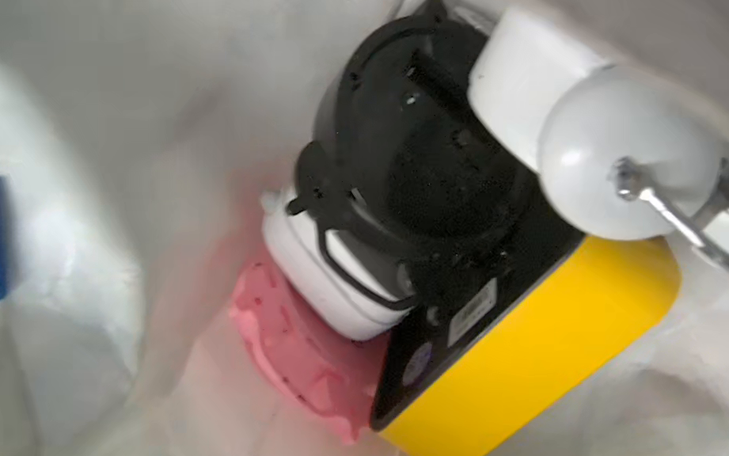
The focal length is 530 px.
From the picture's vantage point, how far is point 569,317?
192 millimetres

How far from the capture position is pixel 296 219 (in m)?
0.237

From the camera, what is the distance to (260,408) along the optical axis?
24.0 cm

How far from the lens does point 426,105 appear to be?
0.695 ft

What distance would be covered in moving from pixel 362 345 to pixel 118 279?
0.127 m

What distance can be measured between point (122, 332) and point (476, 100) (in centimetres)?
14.5

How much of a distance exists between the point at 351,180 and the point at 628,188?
107mm

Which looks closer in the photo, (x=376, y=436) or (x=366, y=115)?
(x=366, y=115)

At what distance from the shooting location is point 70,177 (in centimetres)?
16.2

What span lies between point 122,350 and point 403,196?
0.395 feet

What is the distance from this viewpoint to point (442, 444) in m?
0.235

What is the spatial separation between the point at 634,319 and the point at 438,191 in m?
0.082

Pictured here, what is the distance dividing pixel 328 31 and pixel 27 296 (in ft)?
0.466

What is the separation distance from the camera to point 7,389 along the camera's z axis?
0.553ft

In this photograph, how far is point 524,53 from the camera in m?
0.147

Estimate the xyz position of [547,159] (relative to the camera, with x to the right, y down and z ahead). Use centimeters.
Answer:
(5.0, -1.8, 14.6)

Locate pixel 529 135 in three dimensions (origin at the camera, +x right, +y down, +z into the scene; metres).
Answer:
(0.048, -0.025, 0.154)

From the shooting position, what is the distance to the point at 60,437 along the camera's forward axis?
18.1 cm

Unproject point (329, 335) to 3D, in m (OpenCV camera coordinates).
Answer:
(-0.017, 0.048, 0.262)
